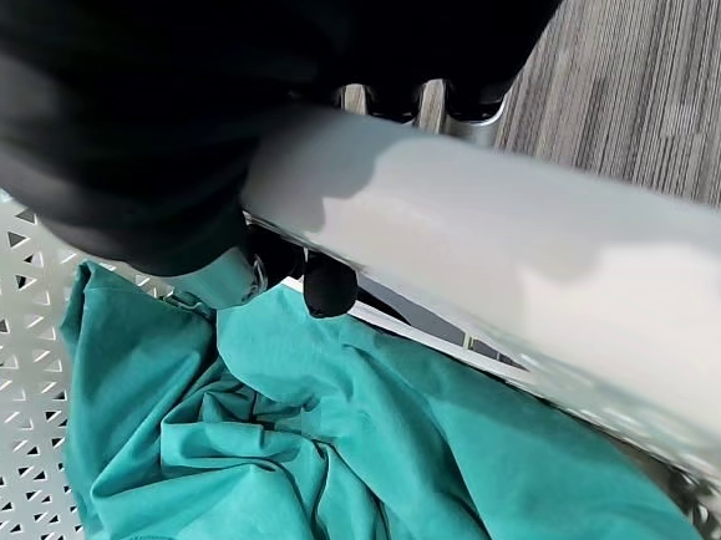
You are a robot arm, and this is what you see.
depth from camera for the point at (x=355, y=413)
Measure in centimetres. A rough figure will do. 15
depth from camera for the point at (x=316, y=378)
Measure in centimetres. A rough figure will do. 15
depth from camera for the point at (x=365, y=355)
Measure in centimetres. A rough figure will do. 14
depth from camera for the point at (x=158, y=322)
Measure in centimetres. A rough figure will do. 17
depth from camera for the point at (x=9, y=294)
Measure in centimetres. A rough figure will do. 18
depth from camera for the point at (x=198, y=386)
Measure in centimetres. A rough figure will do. 17
